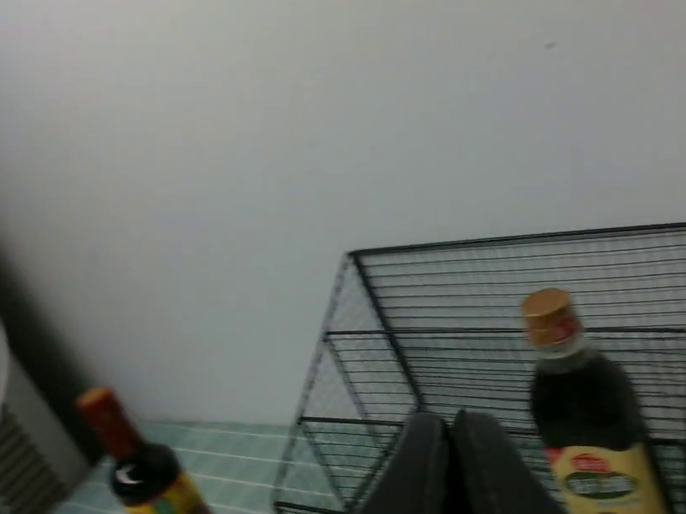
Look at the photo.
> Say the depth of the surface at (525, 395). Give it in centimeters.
approximately 76.4 cm
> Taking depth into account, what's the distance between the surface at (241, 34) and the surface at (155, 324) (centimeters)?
approximately 46.5 cm
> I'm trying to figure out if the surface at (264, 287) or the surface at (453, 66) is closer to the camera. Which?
the surface at (453, 66)
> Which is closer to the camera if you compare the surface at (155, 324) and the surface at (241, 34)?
the surface at (241, 34)
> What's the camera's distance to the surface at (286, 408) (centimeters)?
approximately 98.8 cm
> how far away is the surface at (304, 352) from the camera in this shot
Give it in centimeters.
approximately 91.0 cm
